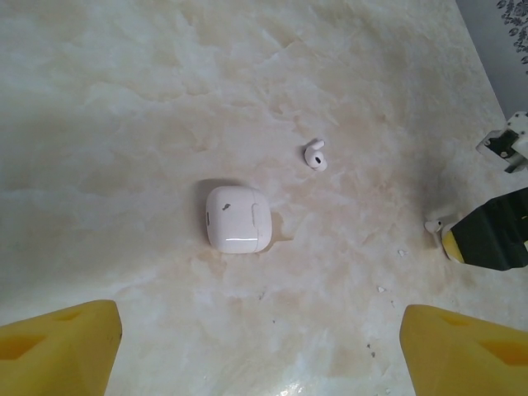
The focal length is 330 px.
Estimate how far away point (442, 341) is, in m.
0.074
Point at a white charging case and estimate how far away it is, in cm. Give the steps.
Pixel: (239, 214)
Opposite edges: (239, 186), (239, 252)
Size in pixels = 252 − 186 = 66 px
Actual size ≈ 4.4 cm
Distance from the camera = focal length × actual size / size in pixels = 330 × 4.4 / 66 = 22.0 cm
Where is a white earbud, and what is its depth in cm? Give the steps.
Pixel: (314, 157)
Opposite edges: (313, 143), (317, 170)
Size in pixels = √((317 − 313)² + (170 − 143)²) = 27 px
Actual size ≈ 2.5 cm
Distance from the camera = focal length × actual size / size in pixels = 330 × 2.5 / 27 = 30.6 cm
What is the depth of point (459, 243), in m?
0.315
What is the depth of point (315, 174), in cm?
28.7
